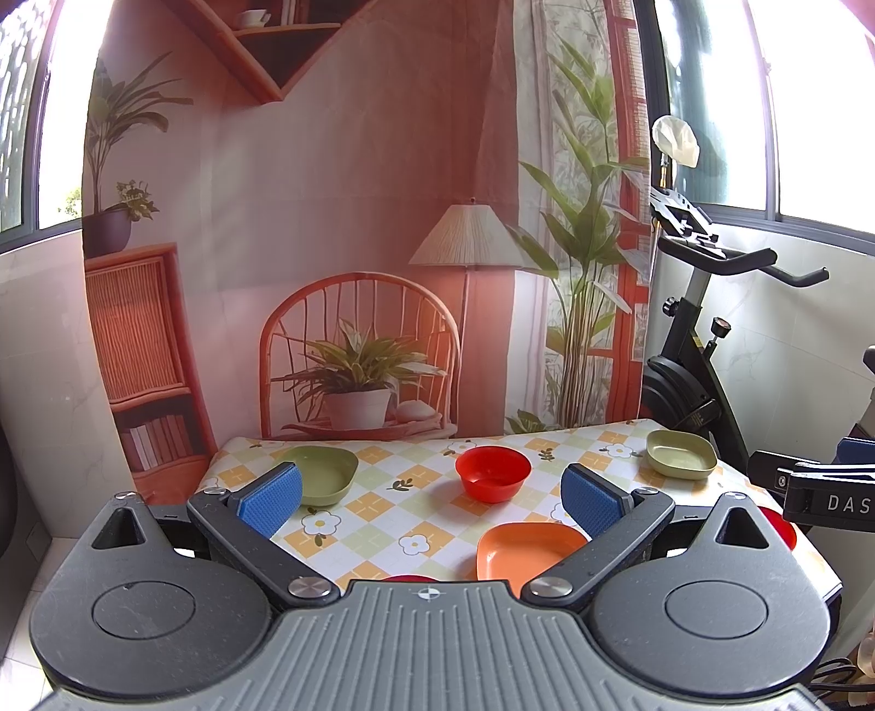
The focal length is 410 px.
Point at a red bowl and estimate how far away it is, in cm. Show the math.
Location: (494, 472)
Opposite edges: (458, 475), (529, 475)
Size in the image = 529 - 458 = 71 px
Physical size: about 11.3 cm
Distance = focal length * physical size / size in the image = 410 * 11.3 / 71 = 65.3 cm
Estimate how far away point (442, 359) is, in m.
0.874
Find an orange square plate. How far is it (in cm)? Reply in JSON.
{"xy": [526, 550], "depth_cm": 50.1}
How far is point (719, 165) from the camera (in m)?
1.114
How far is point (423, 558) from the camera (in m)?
0.502
